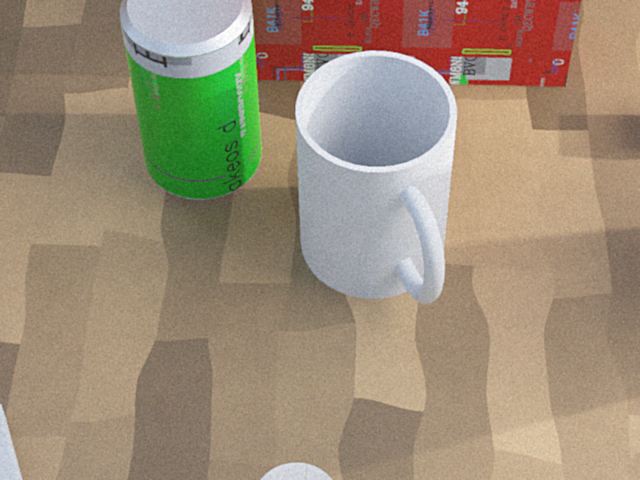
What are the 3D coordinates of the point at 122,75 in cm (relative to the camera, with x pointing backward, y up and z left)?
(-85.3, 9.8, 11.7)

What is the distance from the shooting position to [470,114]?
832 mm

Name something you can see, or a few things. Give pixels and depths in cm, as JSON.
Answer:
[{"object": "mug", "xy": [375, 203], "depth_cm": 69.1}]

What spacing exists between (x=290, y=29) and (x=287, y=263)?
0.455 feet

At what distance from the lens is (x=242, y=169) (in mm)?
786

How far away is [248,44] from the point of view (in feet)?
2.376

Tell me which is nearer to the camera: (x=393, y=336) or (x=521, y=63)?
(x=393, y=336)

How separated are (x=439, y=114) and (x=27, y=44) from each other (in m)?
0.286

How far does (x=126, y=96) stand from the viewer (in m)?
0.843

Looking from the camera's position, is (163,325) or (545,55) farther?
(545,55)

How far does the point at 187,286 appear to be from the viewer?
2.502 ft

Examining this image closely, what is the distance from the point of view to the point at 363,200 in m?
0.689

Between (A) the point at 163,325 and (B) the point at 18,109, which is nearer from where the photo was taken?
(A) the point at 163,325

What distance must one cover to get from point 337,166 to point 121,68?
23.1 cm

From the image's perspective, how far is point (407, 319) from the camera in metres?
0.749

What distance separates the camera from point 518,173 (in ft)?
2.642

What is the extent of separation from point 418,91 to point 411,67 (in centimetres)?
1.6

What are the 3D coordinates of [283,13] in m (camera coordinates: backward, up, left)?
(-0.803, 0.127, 0.020)
